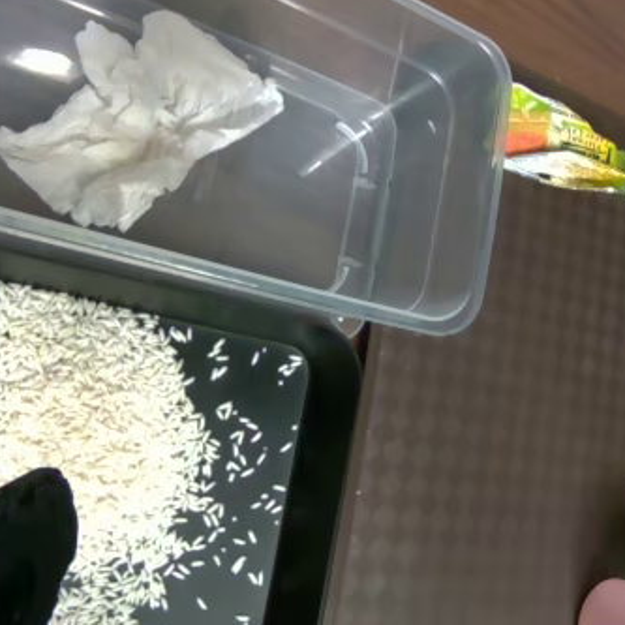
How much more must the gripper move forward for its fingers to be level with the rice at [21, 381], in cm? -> I'd say 14.4 centimeters.
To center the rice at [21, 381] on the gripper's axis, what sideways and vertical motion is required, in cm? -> You'd move 14.3 centimeters to the left and 7.8 centimeters down.
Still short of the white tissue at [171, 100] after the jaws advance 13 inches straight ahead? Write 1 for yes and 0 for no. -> 0
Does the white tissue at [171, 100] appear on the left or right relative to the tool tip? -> Left, as far as I can tell.
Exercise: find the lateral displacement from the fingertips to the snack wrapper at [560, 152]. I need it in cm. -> Close to 13.3 centimeters to the right.
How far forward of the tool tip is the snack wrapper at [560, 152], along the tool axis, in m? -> Approximately 0.327 meters.
